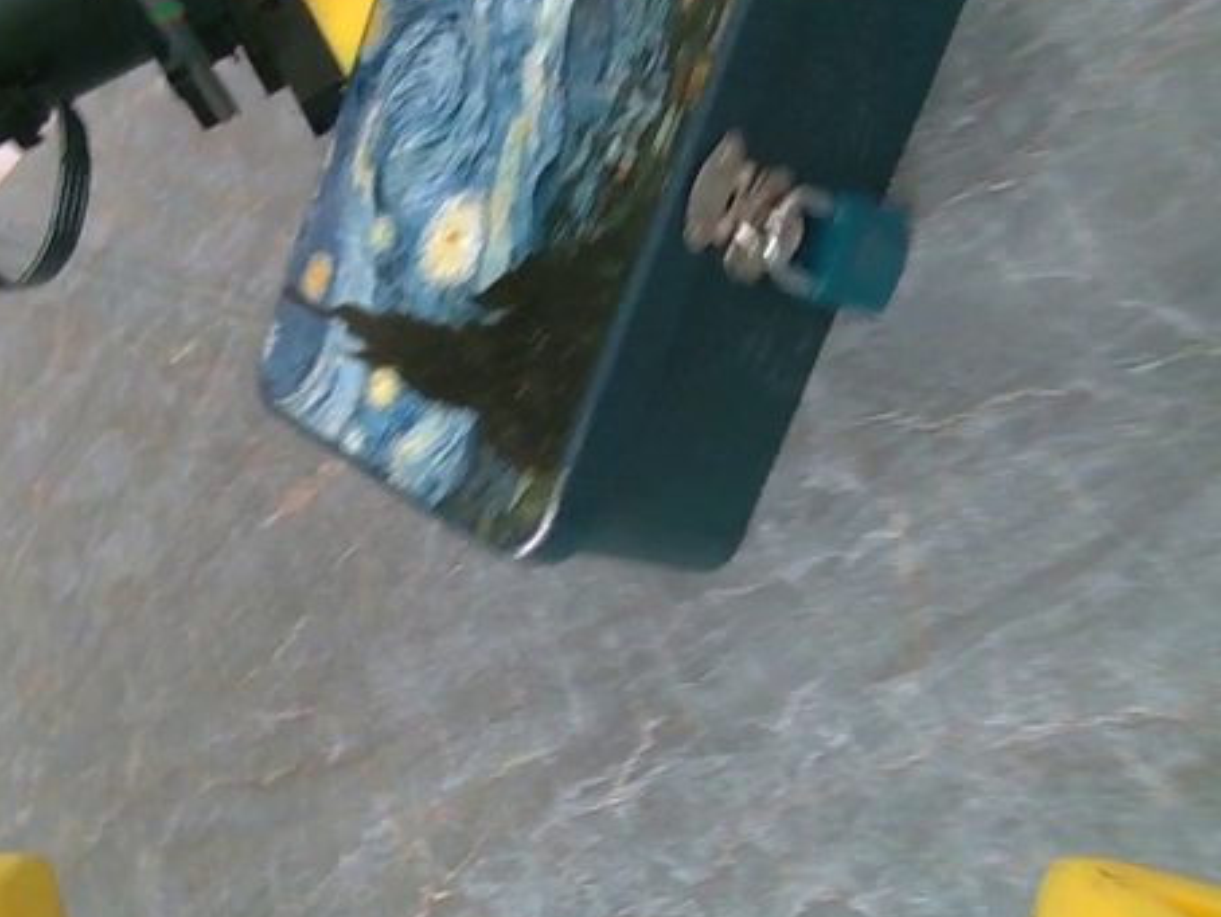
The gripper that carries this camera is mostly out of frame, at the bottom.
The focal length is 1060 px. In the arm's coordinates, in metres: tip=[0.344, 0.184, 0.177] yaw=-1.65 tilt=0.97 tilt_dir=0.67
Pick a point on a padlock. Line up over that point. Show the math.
Padlock: pixel (848, 254)
Going straight down, the gripper lands at: (1122, 799)
Gap right in the picture ≈ -0.036 m
Gap up in the picture ≈ 0.117 m
Picture right, in the arm's axes = (cos(yaw), sin(yaw)) = (cos(-1.65), sin(-1.65)) = (-0.079, -0.997)
Picture up, in the arm's axes = (-sin(yaw), cos(yaw)) = (0.997, -0.079)
Move = gap right × picture right + gap up × picture up = -0.036 × (-0.079, -0.997) + 0.117 × (0.997, -0.079) = (0.119, 0.027) m
New position = tip + move = (0.344, 0.184) + (0.119, 0.027) = (0.463, 0.211) m
Distance to move = √(0.119² + 0.027²) = 0.122 m
Lined up to begin with (within 0.02 m)? 0.122 ≥ 0.02, so no
